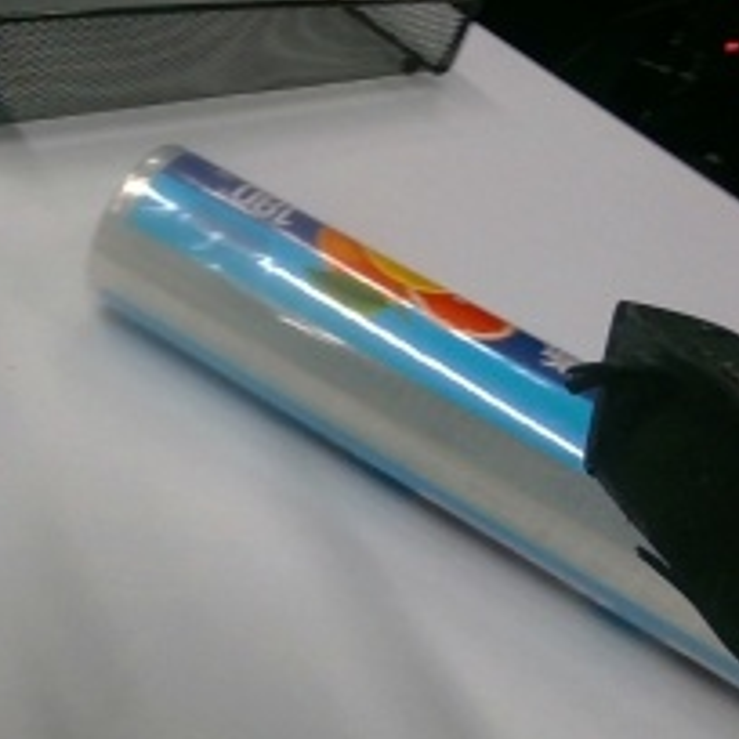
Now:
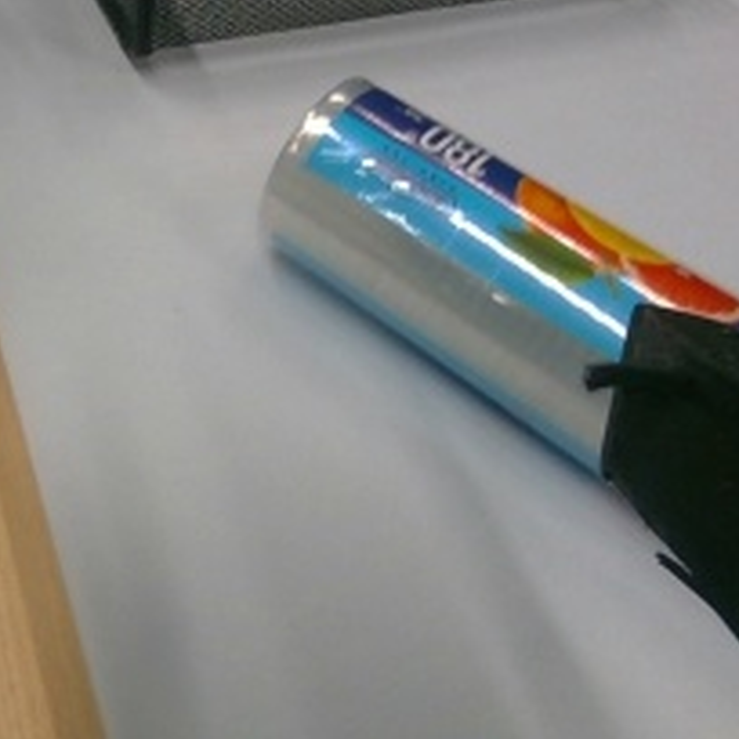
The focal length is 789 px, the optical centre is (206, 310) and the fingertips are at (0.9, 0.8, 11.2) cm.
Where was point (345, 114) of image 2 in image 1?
[162, 174]
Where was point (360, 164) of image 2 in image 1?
[178, 218]
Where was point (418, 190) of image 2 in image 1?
[231, 239]
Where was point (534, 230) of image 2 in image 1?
[335, 270]
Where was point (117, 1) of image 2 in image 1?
out of view
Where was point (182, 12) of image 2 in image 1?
[6, 92]
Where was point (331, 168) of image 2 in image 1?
[152, 223]
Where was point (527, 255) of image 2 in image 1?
[329, 292]
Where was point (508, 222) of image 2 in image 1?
[313, 264]
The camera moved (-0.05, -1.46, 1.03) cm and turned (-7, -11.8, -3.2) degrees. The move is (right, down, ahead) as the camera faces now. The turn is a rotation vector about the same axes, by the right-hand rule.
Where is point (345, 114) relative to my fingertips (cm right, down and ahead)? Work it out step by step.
Match in image 1: (162, 174)
Lens distortion: small
Without the rotation = (162, 174) rotated by (7, 11.8, 3.2) degrees = (338, 72)
Shift in y = 72 - 114 = -42 px
Pixels from centre = 72 - 310 = -238 px
Depth = (focal length * move down - pixels from centre * move ahead) / shift = (789 * (-1.46) - (-238) * 1.03) / (-42) = (-1151.94 - (-245.14)) / (-42) = -906.8 / (-42) = 21.6 cm
Right of the camera = (x - centre x) * depth / focal length = (345 - 206) * 21.6 / 789 = 3.8 cm
Down from the camera = (y - centre y) * depth / focal length = (114 - 310) * 21.6 / 789 = -5.4 cm
From the fingertips = (right, down, depth) - fingertips = (3.8, -5.4, 21.6) - (0.9, 0.8, 11.2) = (2.9, -6.2, 10.4) cm
Is that point where the fingertips would close? no
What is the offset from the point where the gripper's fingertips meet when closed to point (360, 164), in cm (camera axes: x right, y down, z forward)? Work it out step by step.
Match in image 1: (178, 218)
Lens distortion: small
Without the rotation = (178, 218) rotated by (7, 11.8, 3.2) degrees = (351, 119)
Shift in y = 119 - 164 = -45 px
Pixels from centre = 119 - 310 = -191 px
Depth = (focal length * move down - pixels from centre * move ahead) / shift = (789 * (-1.46) - (-191) * 1.03) / (-45) = (-1151.94 - (-196.73)) / (-45) = -955.21 / (-45) = 21.2 cm
Right of the camera = (x - centre x) * depth / focal length = (360 - 206) * 21.2 / 789 = 4.1 cm
Down from the camera = (y - centre y) * depth / focal length = (164 - 310) * 21.2 / 789 = -3.9 cm
From the fingertips = (right, down, depth) - fingertips = (4.1, -3.9, 21.2) - (0.9, 0.8, 11.2) = (3.2, -4.7, 10.0) cm
Is that point where the fingertips would close? no
